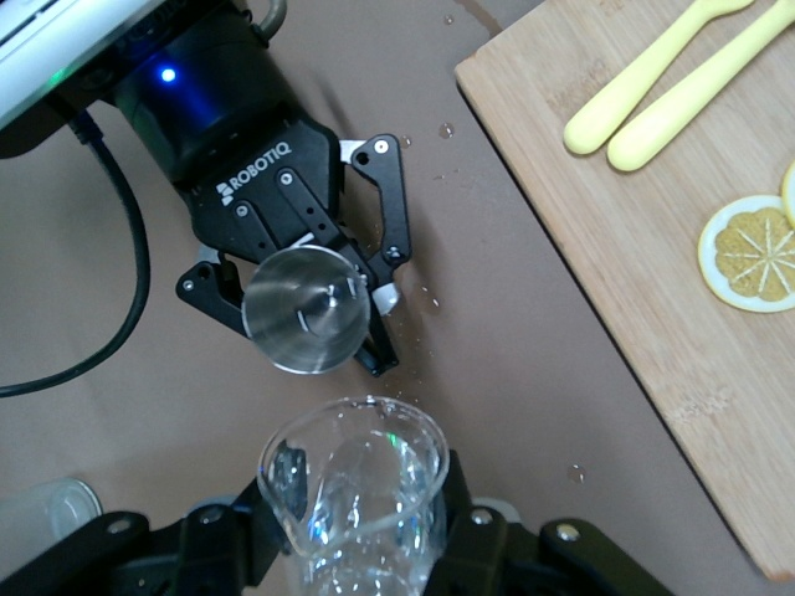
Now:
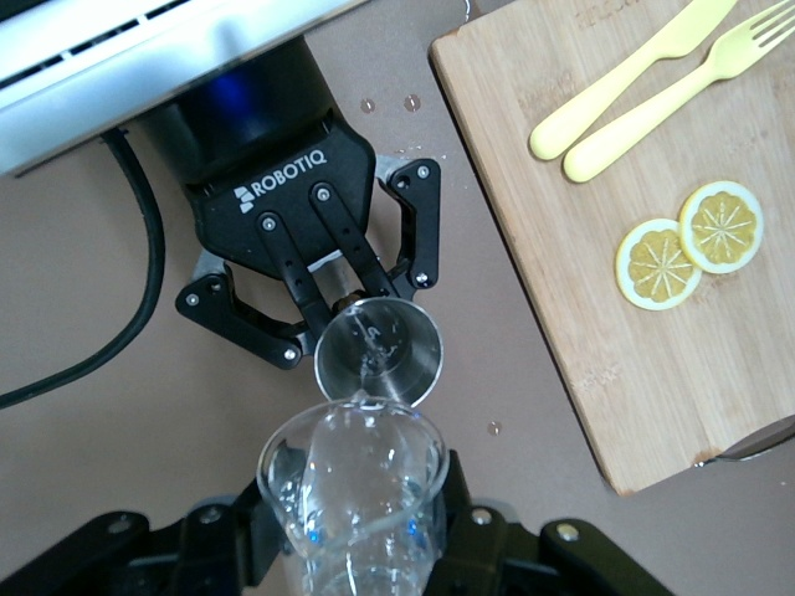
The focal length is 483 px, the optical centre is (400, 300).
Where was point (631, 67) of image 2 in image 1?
[675, 36]
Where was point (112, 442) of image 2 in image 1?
[206, 473]
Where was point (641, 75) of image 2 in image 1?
[692, 41]
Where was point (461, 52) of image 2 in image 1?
[481, 70]
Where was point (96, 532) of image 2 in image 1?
on the gripper
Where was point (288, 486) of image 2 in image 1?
moved
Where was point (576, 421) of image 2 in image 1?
[688, 468]
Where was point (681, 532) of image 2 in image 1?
out of view
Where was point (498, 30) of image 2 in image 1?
[516, 40]
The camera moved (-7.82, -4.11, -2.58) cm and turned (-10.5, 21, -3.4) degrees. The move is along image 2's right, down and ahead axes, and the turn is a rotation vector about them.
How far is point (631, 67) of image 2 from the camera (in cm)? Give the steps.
Same point in image 1: (675, 36)
Lens distortion: small
Without the rotation = (675, 36) rotated by (10.5, -21, 3.4) degrees = (507, -33)
Parallax in x = 507 − 631 = -124 px
Pixels from centre = 507 − 400 = 107 px
Depth = (focal length × move right − pixels from centre × move ahead) / parallax = (483 × (-7.82) − 107 × (-2.58)) / (-124) = (-3777.06 − (-276.06)) / (-124) = -3501 / (-124) = 28.2 cm
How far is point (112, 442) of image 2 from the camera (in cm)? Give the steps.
Same point in image 1: (206, 473)
Lens distortion: small
Without the rotation = (206, 473) rotated by (10.5, -21, 3.4) degrees = (-40, 389)
Parallax in x = -40 − 112 = -152 px
Pixels from centre = -40 − 400 = -440 px
Depth = (focal length × move right − pixels from centre × move ahead) / parallax = (483 × (-7.82) − (-440) × (-2.58)) / (-152) = (-3777.06 − 1135.2) / (-152) = -4912.26 / (-152) = 32.3 cm
